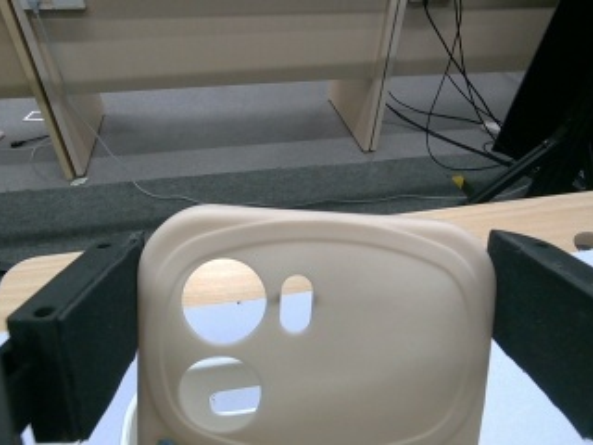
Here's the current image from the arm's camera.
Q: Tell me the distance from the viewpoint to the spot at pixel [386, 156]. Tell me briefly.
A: 1.71 metres or so.
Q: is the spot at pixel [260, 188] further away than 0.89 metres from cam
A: Yes
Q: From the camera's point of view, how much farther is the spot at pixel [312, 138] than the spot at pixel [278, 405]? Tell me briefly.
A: 1.73 metres more distance.
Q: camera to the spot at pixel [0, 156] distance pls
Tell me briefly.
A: Estimated at 1.62 metres.
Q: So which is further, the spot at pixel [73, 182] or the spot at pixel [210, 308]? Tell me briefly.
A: the spot at pixel [73, 182]
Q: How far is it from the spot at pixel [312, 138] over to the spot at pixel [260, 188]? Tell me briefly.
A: Around 0.44 metres, point to point.
